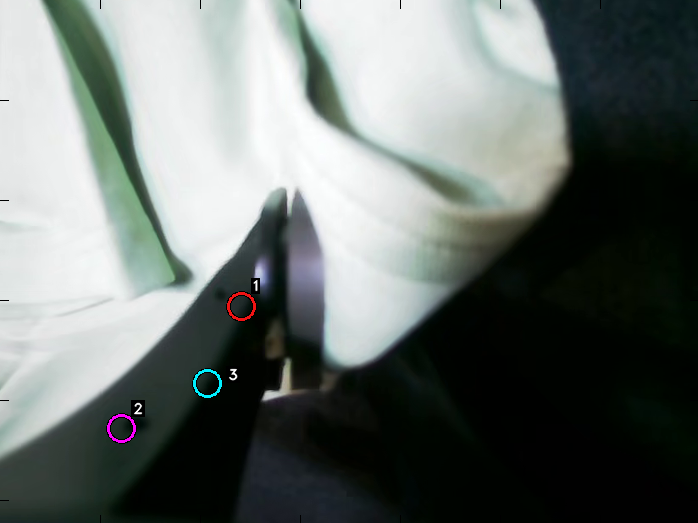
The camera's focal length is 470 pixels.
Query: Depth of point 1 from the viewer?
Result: 81 millimeters.
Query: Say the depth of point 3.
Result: 63 millimeters.
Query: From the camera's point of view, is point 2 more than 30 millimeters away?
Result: Yes.
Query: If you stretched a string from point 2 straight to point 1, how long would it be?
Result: 30 millimeters.
